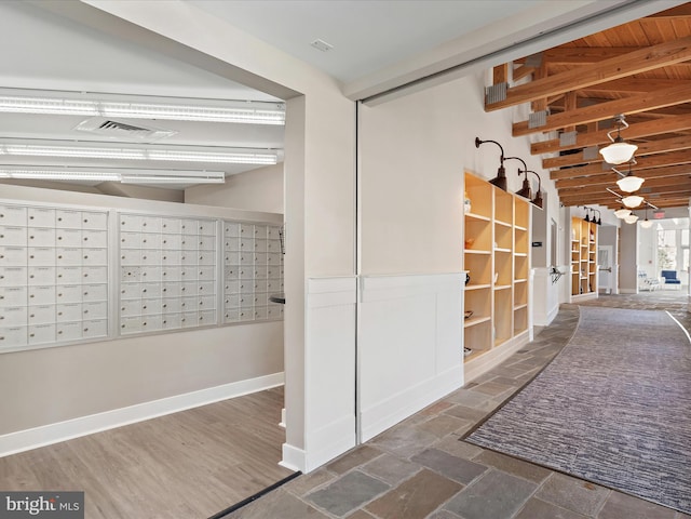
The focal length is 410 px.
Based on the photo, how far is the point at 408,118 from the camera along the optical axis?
320cm

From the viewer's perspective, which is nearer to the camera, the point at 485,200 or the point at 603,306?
the point at 485,200

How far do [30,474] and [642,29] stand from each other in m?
6.42

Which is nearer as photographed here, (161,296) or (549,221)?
(161,296)

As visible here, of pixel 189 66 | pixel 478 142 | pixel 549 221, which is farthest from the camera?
pixel 549 221

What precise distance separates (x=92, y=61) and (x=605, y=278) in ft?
53.7

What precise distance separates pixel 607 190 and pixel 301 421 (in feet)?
31.5

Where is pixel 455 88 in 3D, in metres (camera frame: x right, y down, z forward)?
(1.07, -1.68, 4.00)

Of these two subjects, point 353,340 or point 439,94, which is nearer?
point 353,340

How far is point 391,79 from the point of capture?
7.84 feet

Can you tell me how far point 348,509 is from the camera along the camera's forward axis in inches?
77.1

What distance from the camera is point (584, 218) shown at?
38.5ft

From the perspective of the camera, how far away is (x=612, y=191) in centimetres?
883

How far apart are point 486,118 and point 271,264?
3014mm

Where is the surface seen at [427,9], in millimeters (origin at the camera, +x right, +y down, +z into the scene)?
(370, -1135, 1855)

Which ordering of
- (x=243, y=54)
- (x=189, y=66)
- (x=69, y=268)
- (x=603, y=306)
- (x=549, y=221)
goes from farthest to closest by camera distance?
(x=603, y=306), (x=549, y=221), (x=69, y=268), (x=189, y=66), (x=243, y=54)

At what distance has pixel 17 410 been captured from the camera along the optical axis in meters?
2.68

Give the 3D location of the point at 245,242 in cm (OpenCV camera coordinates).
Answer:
(-97, -16, 396)

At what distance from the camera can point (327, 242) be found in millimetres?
2471

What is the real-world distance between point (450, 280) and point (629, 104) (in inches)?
127

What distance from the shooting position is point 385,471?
231cm

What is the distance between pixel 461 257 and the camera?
398cm

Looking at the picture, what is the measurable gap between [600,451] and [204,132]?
12.6ft
